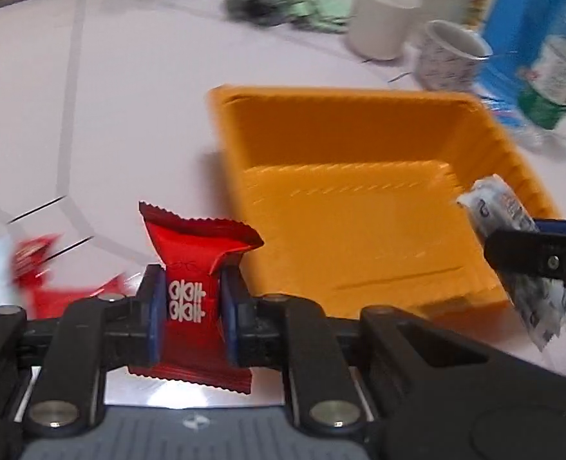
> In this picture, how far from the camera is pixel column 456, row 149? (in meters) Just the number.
0.460
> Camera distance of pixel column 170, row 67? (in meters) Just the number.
0.479
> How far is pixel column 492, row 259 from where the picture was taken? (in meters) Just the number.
0.199
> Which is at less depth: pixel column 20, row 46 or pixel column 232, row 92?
pixel column 232, row 92
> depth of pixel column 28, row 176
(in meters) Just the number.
0.347
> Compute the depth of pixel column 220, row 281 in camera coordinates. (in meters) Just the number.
0.144
